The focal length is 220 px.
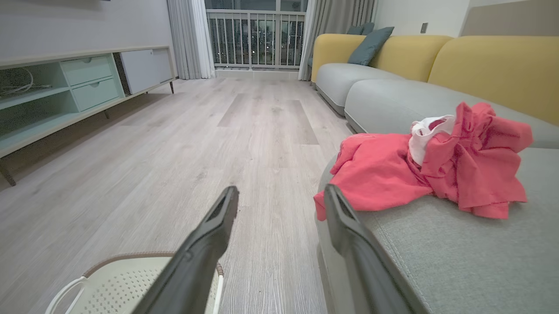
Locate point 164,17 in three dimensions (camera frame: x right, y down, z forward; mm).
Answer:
(-1646, -2014, 3075)

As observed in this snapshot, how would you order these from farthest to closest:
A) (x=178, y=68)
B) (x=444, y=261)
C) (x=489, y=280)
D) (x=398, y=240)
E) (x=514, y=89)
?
(x=178, y=68) > (x=514, y=89) > (x=398, y=240) > (x=444, y=261) > (x=489, y=280)

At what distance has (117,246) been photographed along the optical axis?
694 mm

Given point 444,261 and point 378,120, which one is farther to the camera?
point 378,120

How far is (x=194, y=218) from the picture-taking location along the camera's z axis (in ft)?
2.675

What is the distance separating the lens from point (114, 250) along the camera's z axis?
0.679 meters

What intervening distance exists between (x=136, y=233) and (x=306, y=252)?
0.587m

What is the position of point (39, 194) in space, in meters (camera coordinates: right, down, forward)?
(-1.061, 0.169, 0.914)

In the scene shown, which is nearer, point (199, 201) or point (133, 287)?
point (133, 287)

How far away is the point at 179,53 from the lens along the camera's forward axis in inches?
133.21

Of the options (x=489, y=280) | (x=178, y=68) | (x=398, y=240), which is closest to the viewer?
(x=489, y=280)

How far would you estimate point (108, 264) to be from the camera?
0.469 metres

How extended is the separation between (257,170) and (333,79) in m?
1.397

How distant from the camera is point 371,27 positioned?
3.160 meters

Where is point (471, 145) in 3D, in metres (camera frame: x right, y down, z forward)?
(0.293, -0.016, 0.323)

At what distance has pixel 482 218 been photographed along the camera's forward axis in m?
0.296

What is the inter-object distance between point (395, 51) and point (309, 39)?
1.919 m

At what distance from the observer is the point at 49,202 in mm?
869

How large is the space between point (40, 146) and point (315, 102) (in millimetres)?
2284

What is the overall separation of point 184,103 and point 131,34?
100.0 cm

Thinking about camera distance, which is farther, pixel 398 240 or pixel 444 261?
pixel 398 240

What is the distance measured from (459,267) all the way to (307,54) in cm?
396.2

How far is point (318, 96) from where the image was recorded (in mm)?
2653
